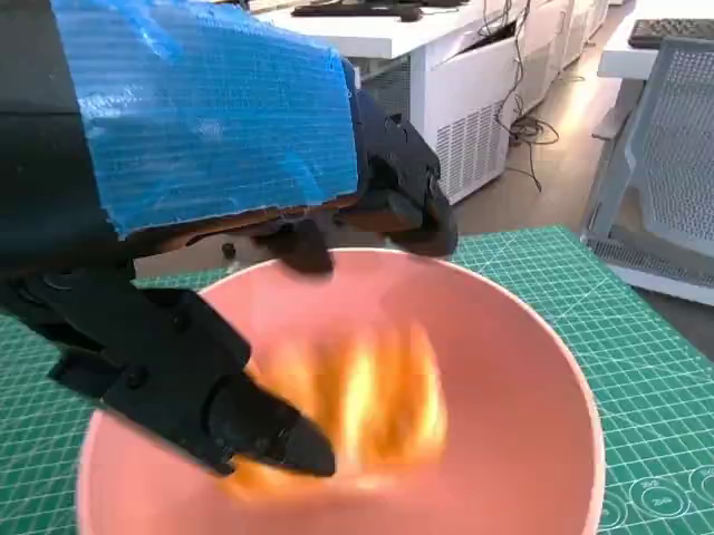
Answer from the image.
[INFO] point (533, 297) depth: 366 mm.
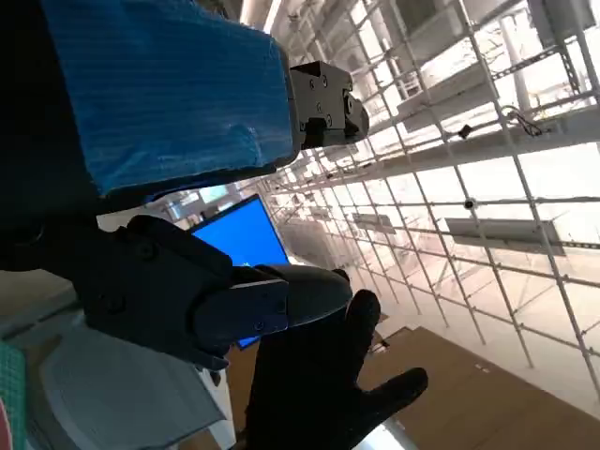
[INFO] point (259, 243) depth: 1420 mm.
